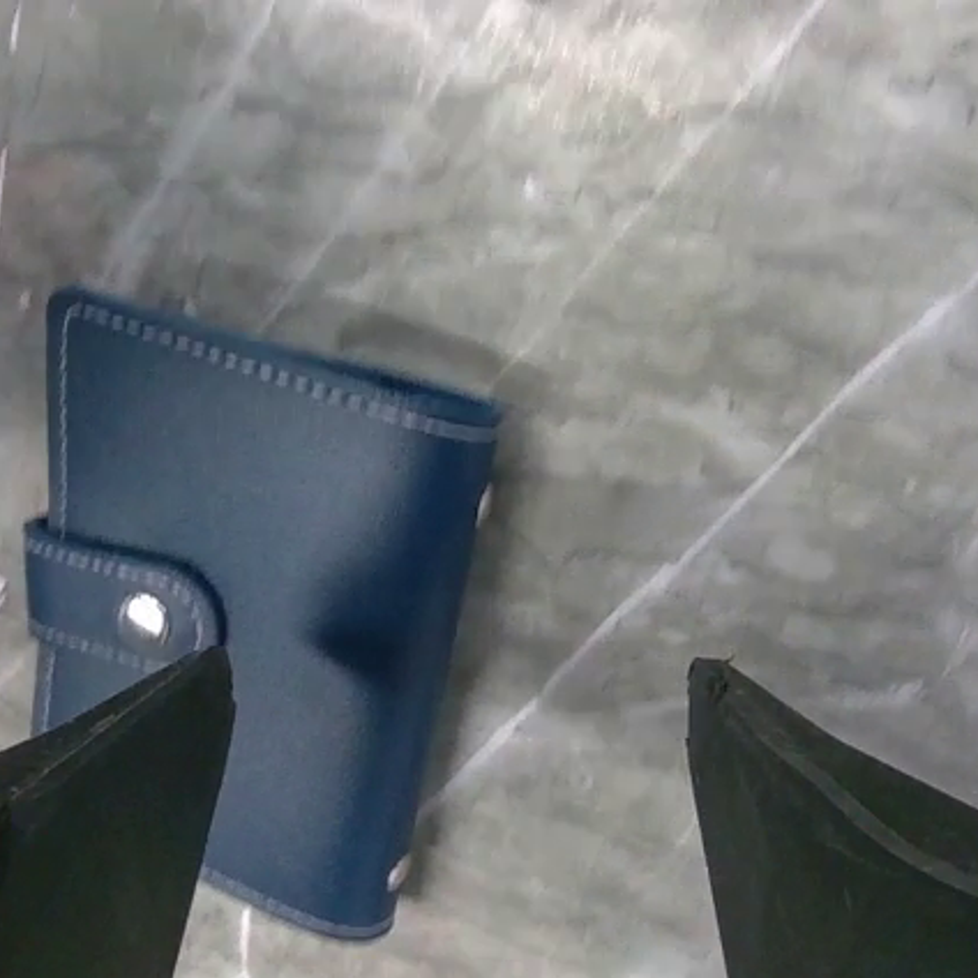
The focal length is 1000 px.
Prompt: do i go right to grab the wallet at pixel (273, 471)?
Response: No

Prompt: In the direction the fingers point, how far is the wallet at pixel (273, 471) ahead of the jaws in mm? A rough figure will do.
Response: 29 mm

